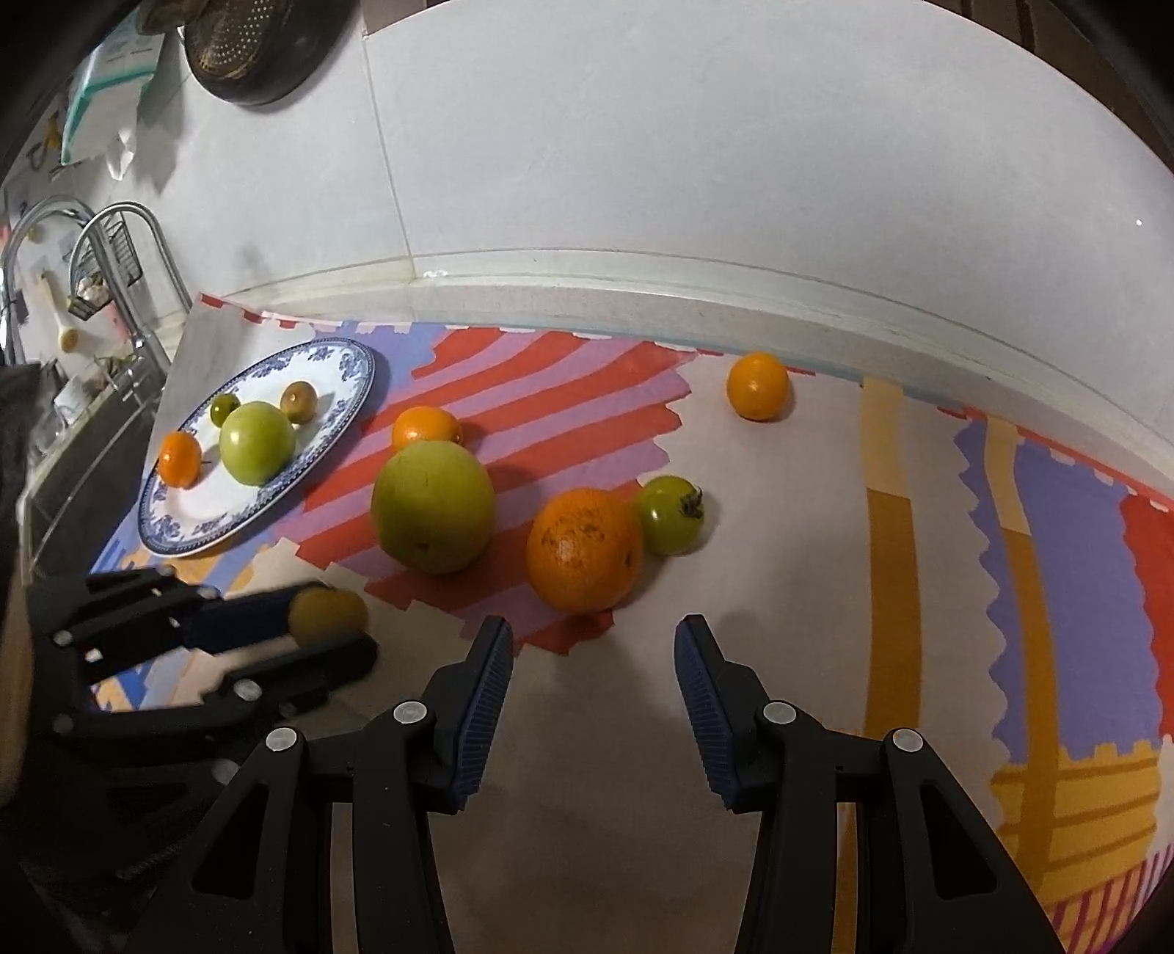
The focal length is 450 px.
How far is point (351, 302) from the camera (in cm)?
31.0
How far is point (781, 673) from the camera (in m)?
0.14
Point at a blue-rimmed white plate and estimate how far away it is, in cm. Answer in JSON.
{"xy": [221, 501], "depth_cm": 21.2}
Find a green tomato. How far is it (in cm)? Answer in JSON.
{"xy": [670, 508], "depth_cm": 15.9}
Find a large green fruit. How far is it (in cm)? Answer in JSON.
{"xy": [434, 492], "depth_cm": 14.9}
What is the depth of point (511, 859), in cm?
10.5
